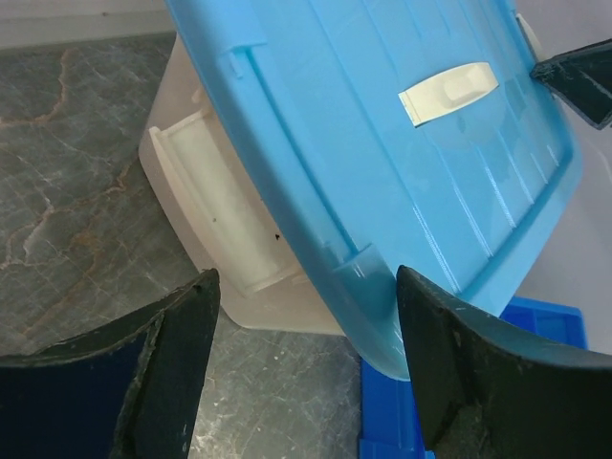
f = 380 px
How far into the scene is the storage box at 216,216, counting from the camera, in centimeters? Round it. It's 17 cm away.
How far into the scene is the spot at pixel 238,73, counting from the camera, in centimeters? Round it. It's 13 cm away.
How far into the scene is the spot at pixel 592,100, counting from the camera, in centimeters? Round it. It's 30 cm away.
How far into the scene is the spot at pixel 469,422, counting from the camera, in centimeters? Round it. It's 8 cm away.
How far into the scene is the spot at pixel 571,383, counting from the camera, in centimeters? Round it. It's 5 cm away.
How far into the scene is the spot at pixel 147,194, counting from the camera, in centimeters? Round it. It's 29 cm away.
